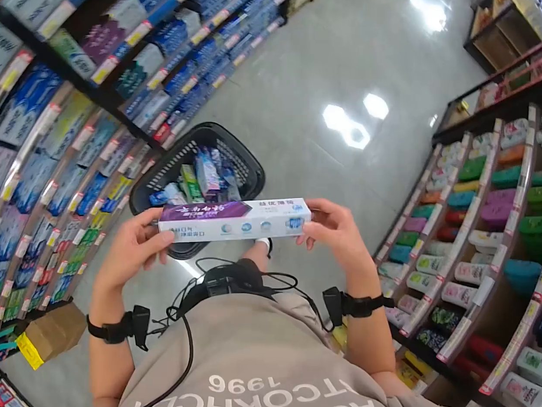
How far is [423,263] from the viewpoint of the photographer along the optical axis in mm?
1055

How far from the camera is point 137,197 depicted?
1.036 m

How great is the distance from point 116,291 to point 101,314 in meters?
0.045

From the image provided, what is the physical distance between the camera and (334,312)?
43.5 centimetres

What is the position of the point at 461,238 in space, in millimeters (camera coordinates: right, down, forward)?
(758, 139, 858)

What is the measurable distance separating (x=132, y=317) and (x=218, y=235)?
0.656ft

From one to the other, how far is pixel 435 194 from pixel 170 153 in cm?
137.3

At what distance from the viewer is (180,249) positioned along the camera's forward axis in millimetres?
976

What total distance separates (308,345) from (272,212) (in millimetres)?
225

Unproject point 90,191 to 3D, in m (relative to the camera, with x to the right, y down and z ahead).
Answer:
(-0.789, -0.051, 0.978)

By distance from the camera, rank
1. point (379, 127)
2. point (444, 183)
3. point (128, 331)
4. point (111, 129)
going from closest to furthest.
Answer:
point (128, 331)
point (111, 129)
point (444, 183)
point (379, 127)

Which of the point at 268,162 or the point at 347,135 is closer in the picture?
the point at 268,162

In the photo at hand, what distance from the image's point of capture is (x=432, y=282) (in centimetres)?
90.1

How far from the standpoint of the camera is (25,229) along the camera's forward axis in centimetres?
65.5

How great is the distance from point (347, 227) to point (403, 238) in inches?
44.07

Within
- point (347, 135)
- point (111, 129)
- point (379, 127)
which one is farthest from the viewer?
point (347, 135)

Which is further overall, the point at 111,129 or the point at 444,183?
the point at 444,183

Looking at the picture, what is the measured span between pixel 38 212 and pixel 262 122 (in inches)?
48.99

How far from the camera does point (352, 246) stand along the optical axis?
1.287 feet

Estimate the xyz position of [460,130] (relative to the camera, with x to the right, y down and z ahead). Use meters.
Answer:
(1.205, -0.446, 1.327)

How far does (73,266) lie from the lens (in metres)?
1.137

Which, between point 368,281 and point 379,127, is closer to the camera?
point 368,281

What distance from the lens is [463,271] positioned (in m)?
0.785
